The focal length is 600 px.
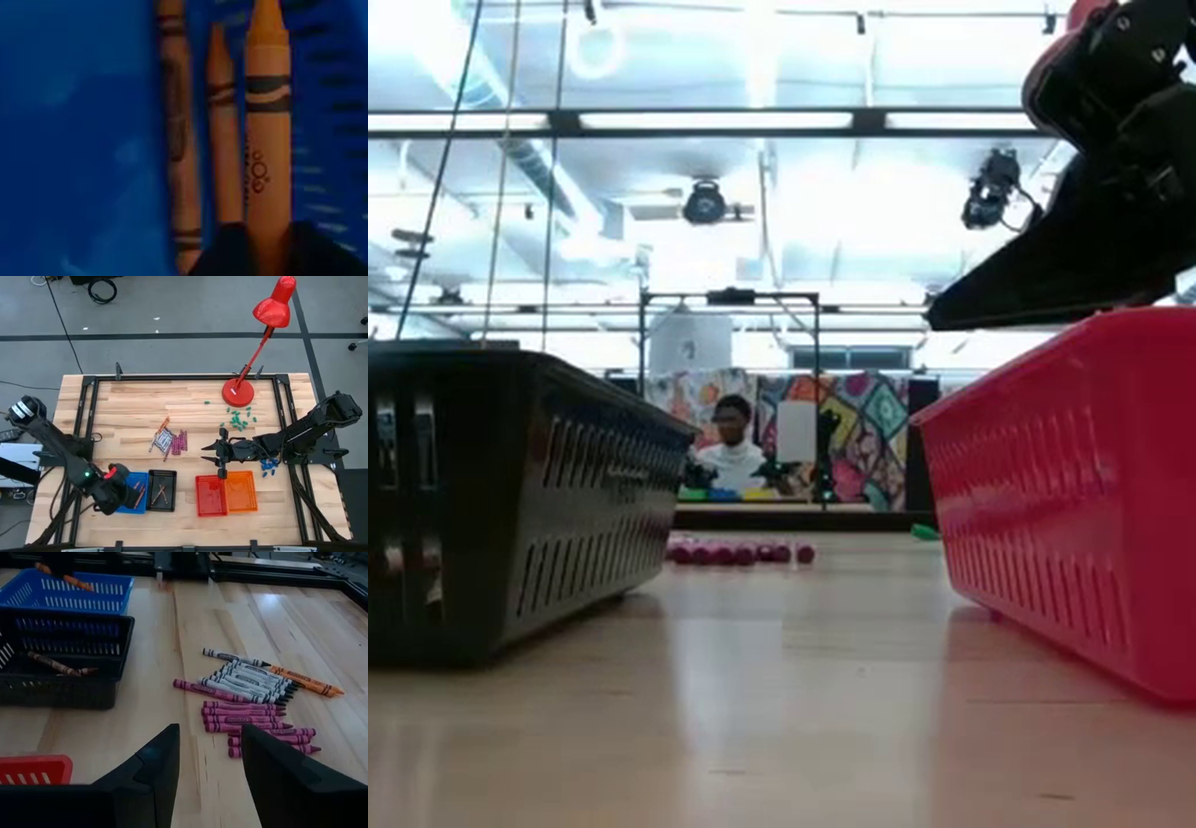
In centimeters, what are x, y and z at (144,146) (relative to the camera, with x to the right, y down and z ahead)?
(-1.1, 0.2, 17.7)

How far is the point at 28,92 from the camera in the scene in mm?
164

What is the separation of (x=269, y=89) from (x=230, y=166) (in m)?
0.080

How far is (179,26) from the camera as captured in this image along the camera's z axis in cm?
17.0

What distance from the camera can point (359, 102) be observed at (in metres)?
0.147

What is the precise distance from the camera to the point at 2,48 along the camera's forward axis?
0.160 m

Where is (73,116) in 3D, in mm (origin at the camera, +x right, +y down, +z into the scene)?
(-31, -6, 169)

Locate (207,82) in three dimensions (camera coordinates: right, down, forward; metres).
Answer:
(0.007, -0.016, 0.175)

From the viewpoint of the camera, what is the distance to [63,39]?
165 mm

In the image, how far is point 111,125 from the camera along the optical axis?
0.173m

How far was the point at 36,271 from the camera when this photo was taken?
0.170 meters

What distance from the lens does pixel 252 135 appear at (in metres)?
0.097

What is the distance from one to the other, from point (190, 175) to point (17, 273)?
0.182 ft

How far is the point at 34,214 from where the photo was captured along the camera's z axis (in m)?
0.169

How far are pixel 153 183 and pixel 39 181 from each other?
0.033 metres

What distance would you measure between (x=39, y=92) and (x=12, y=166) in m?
0.021

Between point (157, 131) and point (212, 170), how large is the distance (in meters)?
0.020

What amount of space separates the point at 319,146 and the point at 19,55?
0.281 ft
